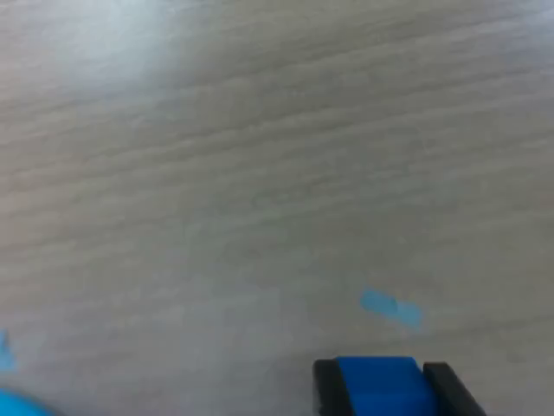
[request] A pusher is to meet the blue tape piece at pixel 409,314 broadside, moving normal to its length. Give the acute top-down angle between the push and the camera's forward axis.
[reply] ~21 degrees
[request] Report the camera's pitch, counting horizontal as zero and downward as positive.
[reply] ~78 degrees
